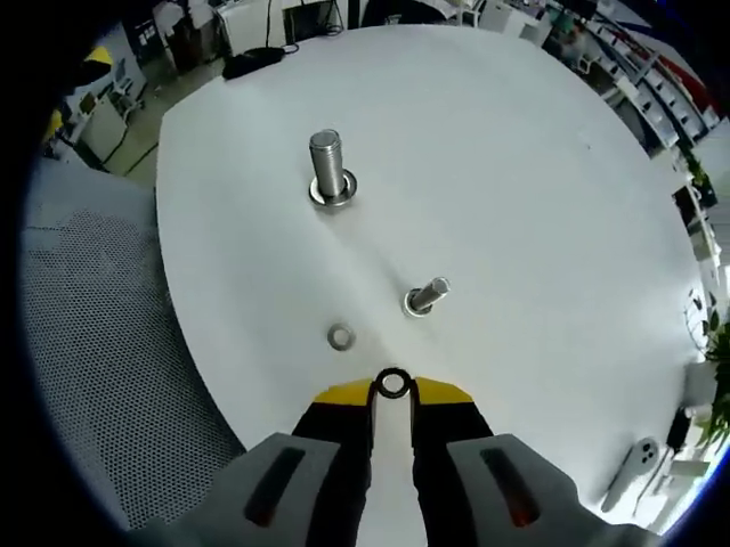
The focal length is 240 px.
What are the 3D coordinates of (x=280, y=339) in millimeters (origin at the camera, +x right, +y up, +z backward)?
(-73, -45, -154)

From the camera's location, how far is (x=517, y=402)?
15.5 centimetres

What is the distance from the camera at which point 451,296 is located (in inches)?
6.80

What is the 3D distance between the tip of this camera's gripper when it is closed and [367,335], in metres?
0.042

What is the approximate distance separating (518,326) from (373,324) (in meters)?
0.116

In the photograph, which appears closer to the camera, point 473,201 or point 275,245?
point 275,245

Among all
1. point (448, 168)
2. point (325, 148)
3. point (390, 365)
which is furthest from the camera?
point (448, 168)

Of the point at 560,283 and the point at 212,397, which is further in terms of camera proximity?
the point at 560,283

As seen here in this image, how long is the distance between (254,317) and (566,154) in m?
0.420

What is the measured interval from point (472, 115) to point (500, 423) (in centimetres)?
32.3

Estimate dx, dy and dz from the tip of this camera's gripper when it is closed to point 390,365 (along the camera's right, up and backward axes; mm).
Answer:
(-7, -6, -29)

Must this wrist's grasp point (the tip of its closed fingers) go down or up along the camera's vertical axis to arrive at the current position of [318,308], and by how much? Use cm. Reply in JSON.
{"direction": "up", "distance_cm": 3.3}

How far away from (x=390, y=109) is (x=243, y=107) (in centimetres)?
18.9

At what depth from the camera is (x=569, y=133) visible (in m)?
0.265

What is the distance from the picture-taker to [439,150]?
20.9 centimetres

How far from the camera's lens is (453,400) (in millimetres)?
82

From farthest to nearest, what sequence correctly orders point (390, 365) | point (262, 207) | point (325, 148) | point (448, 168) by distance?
1. point (448, 168)
2. point (262, 207)
3. point (390, 365)
4. point (325, 148)

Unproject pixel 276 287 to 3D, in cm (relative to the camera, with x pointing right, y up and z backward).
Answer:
(-7.8, -0.9, -16.3)

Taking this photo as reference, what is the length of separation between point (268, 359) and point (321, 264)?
0.258ft

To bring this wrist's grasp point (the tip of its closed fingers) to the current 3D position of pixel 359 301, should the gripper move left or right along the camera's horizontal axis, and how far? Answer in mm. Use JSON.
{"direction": "left", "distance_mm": 28}

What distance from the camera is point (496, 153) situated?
21.9cm

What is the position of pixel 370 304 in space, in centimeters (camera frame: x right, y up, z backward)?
(-1.0, -2.0, -16.6)

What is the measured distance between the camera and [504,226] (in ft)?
0.636

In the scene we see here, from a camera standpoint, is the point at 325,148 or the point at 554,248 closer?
the point at 325,148

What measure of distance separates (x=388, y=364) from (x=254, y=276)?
11.6 cm

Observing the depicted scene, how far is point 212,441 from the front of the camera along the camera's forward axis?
0.124m

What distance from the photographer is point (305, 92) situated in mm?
224
